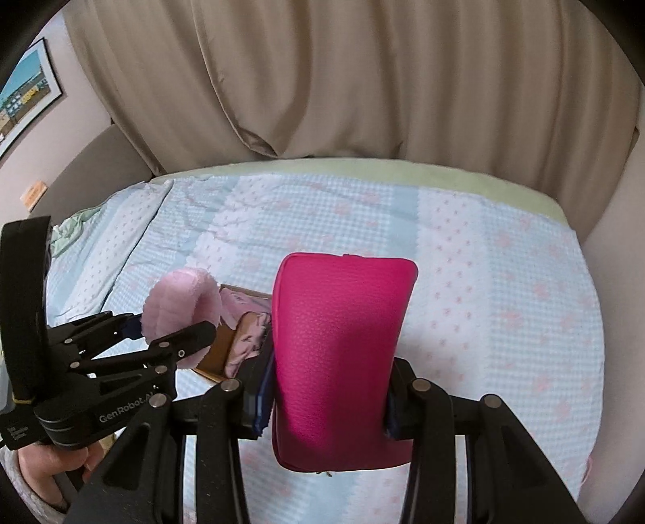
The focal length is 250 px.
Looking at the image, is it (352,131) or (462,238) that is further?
(352,131)

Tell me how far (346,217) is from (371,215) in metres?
0.064

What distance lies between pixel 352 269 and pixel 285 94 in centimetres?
75.1

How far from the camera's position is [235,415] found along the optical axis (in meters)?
0.068

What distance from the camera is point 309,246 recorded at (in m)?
0.580

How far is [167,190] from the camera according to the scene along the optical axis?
89.8 cm

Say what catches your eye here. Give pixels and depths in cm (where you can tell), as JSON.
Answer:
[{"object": "box", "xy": [222, 351], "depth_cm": 46.0}, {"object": "pink band", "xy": [182, 298]}, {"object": "magenta zip pouch", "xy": [339, 355], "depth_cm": 8.1}]

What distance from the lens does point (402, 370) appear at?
91 mm

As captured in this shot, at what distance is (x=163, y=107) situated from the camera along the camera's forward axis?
73.6 centimetres

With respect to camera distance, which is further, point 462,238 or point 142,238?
point 142,238

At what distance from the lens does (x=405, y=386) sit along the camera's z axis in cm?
8.1

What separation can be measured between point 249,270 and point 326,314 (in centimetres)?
52.7

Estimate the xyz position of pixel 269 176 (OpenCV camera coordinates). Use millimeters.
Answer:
(-175, -330, 770)

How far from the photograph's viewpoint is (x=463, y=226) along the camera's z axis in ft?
1.711

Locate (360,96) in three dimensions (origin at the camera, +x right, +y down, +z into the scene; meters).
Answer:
(0.113, -0.515, 0.570)

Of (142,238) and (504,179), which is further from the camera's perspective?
(142,238)

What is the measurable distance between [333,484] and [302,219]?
0.599 m

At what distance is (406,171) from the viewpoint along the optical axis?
66.9 cm
